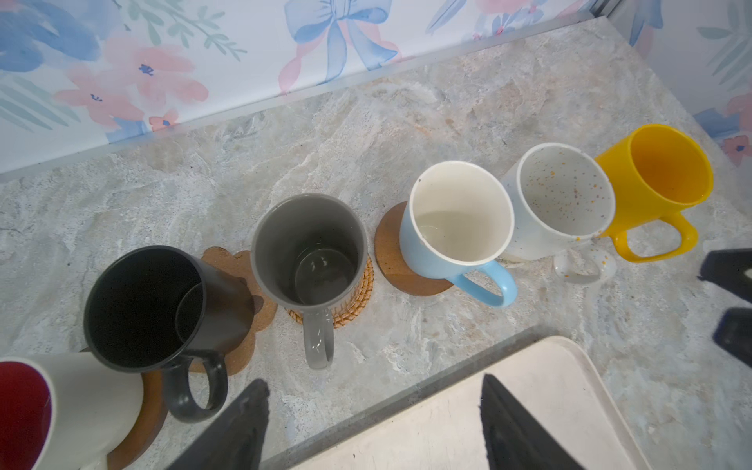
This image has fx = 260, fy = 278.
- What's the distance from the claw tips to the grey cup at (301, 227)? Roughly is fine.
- Around 6 in.
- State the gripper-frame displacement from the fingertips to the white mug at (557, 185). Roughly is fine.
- Right: 8 in, up: 0 in and forward: 8 in.
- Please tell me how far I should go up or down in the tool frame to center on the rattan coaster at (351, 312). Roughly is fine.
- Down: 4 in.
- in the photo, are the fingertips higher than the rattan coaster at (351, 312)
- No.
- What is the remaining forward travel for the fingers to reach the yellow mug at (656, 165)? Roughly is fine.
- Around 9 in.
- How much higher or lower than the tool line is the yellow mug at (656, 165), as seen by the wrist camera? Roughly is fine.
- Up: 1 in.
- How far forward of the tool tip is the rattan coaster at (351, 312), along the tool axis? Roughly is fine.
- Around 6 in.
